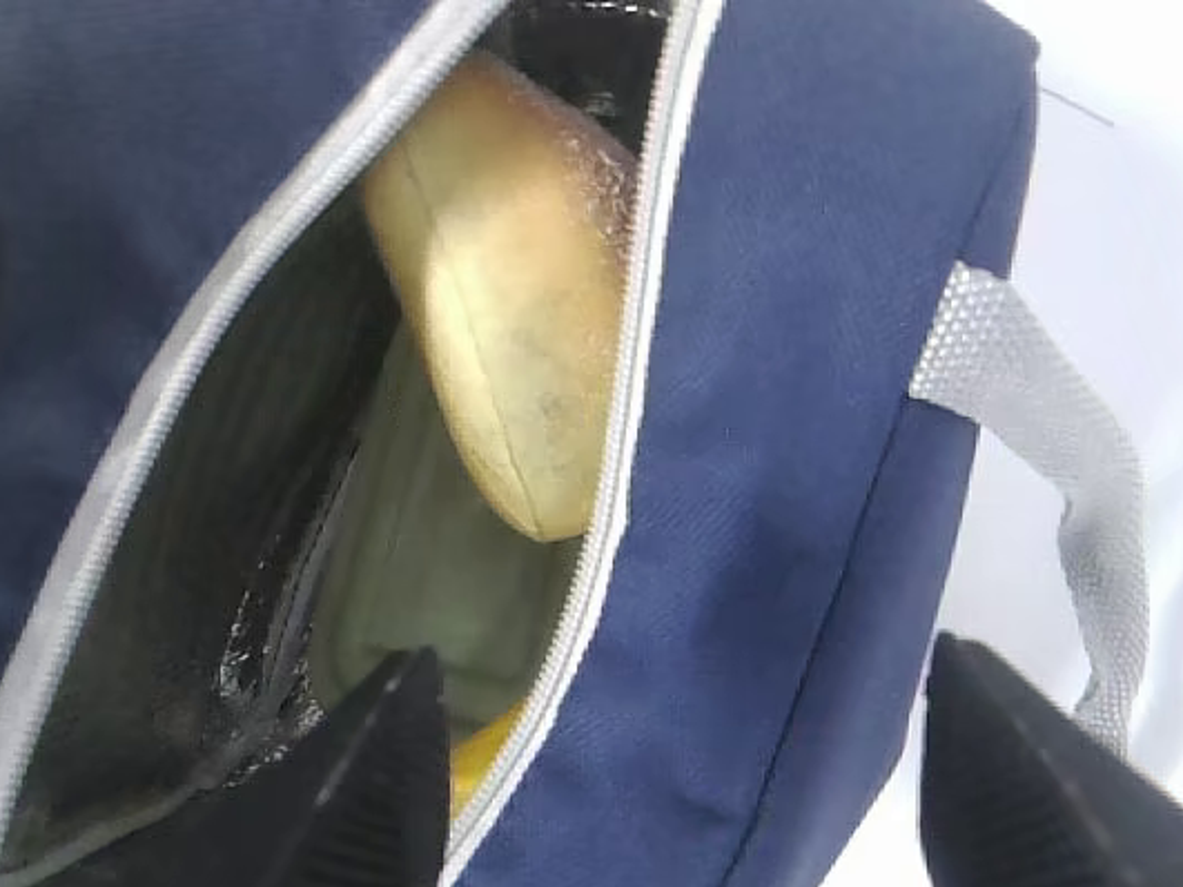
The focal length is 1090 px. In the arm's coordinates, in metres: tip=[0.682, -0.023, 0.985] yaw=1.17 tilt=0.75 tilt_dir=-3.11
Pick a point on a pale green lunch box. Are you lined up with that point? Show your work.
Pale green lunch box: at (431, 558)
Spot straight below the gripper: (785, 732)
Offset right in the picture ≈ -0.121 m
Offset up in the picture ≈ 0.050 m
Picture right, in the arm's axes = (cos(yaw), sin(yaw)) = (cos(1.17), sin(1.17)) = (0.390, 0.921)
Picture up, in the arm's axes = (-sin(yaw), cos(yaw)) = (-0.921, 0.390)
Move = offset right × picture right + offset up × picture up = -0.121 × (0.390, 0.921) + 0.050 × (-0.921, 0.390) = (-0.093, -0.092) m
Target = tip + move = (0.682, -0.023) + (-0.093, -0.092) = (0.589, -0.115) m
Distance to move = √((-0.093)² + (-0.092)²) = 0.131 m
Lined up (within 0.02 m)? 0.131 ≥ 0.02, so no
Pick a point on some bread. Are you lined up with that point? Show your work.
Bread: at (517, 333)
Spot straight below the gripper: (785, 732)
Offset right in the picture ≈ -0.056 m
Offset up in the picture ≈ 0.078 m
Picture right, in the arm's axes = (cos(yaw), sin(yaw)) = (cos(1.17), sin(1.17)) = (0.390, 0.921)
Picture up, in the arm's axes = (-sin(yaw), cos(yaw)) = (-0.921, 0.390)
Move = offset right × picture right + offset up × picture up = -0.056 × (0.390, 0.921) + 0.078 × (-0.921, 0.390) = (-0.094, -0.021) m
Target = tip + move = (0.682, -0.023) + (-0.094, -0.021) = (0.588, -0.044) m
Distance to move = √((-0.094)² + (-0.021)²) = 0.096 m
Lined up (within 0.02 m)? 0.096 ≥ 0.02, so no
